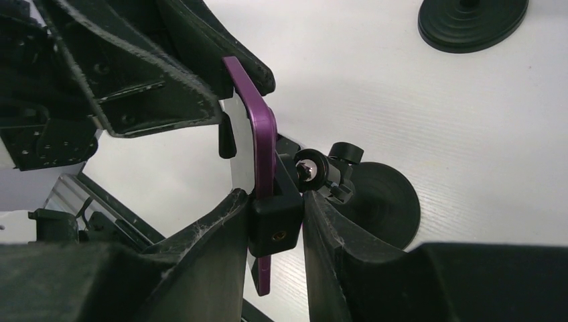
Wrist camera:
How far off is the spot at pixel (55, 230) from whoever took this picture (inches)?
About 15.8 inches.
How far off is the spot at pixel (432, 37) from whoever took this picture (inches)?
About 14.0 inches.
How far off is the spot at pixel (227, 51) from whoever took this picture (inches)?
About 6.3 inches.
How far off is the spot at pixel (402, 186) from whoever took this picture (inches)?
About 12.8 inches.
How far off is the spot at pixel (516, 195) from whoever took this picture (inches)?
About 11.1 inches.
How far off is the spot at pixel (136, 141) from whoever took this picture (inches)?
About 23.0 inches.
